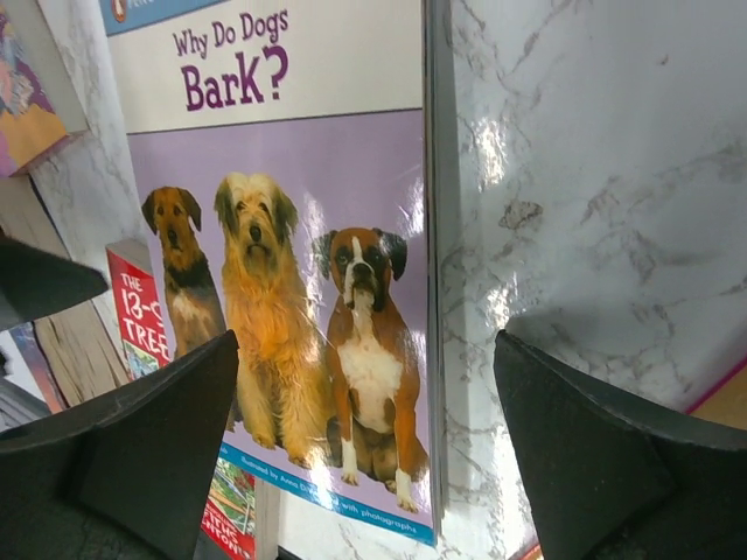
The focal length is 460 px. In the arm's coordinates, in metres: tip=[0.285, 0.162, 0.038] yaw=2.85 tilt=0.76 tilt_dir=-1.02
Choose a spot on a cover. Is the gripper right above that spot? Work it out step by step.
Cover: pixel (273, 113)
Where the gripper would land: (382, 332)
Gap right in the picture ≈ -0.046 m
Gap up in the picture ≈ 0.070 m
Picture right, in the arm's axes = (cos(yaw), sin(yaw)) = (cos(2.85), sin(2.85)) = (-0.958, 0.287)
Picture up, in the arm's axes = (-sin(yaw), cos(yaw)) = (-0.287, -0.958)
Move = gap right × picture right + gap up × picture up = -0.046 × (-0.958, 0.287) + 0.070 × (-0.287, -0.958) = (0.024, -0.080) m
Goal = tip + move = (0.285, 0.162) + (0.024, -0.080) = (0.309, 0.082) m
Distance to move = √(0.024² + (-0.080)²) = 0.084 m
Lined up (within 0.02 m)? 0.084 ≥ 0.02, so no
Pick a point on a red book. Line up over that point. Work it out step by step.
Red book: pixel (133, 285)
Where the gripper would land: (382, 332)
Gap right in the picture ≈ -0.170 m
Gap up in the picture ≈ -0.023 m, ignoring height (the point only appears above the landing spot because of the viewpoint)
Picture right, in the arm's axes = (cos(yaw), sin(yaw)) = (cos(2.85), sin(2.85)) = (-0.958, 0.287)
Picture up, in the arm's axes = (-sin(yaw), cos(yaw)) = (-0.287, -0.958)
Move = gap right × picture right + gap up × picture up = -0.170 × (-0.958, 0.287) + (-0.023) × (-0.287, -0.958) = (0.169, -0.027) m
Goal = tip + move = (0.285, 0.162) + (0.169, -0.027) = (0.454, 0.135) m
Distance to move = √(0.169² + (-0.027)²) = 0.171 m
Lined up to begin with (within 0.02 m)? 0.171 ≥ 0.02, so no
